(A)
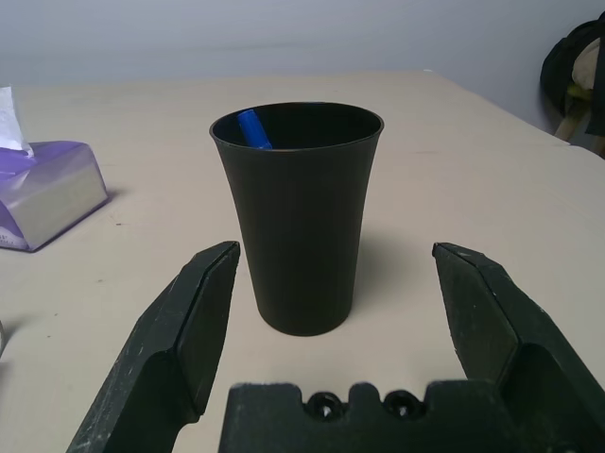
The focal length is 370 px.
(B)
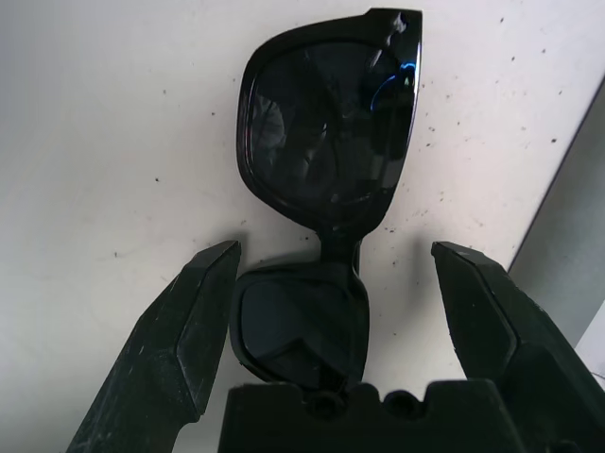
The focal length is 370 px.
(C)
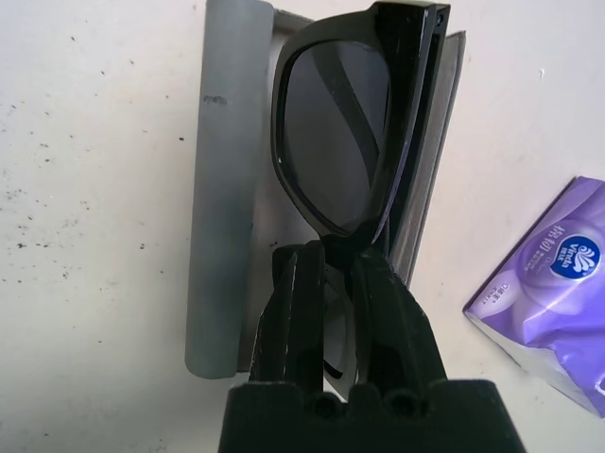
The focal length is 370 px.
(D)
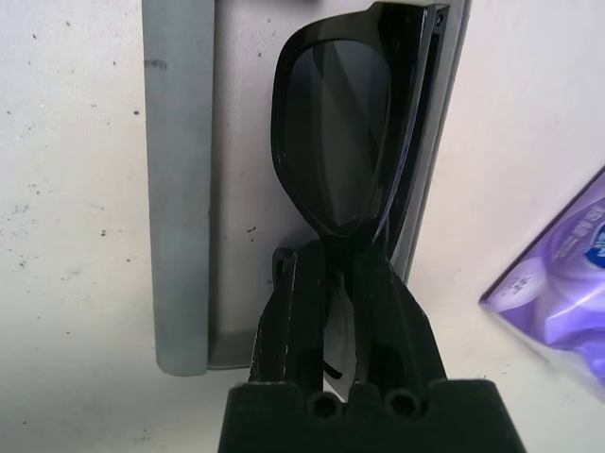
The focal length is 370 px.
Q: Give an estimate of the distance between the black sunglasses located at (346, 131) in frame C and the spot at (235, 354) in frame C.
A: 10.6 cm
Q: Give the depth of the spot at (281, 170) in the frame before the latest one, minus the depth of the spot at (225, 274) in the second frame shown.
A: 2.1 cm
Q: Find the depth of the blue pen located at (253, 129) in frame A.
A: 20.2 cm
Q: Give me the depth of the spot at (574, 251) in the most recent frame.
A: 18.9 cm
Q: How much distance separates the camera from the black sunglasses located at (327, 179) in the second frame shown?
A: 12.2 cm
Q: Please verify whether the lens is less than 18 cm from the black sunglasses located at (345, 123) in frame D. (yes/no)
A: Yes
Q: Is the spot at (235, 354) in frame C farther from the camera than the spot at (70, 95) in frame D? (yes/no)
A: Yes
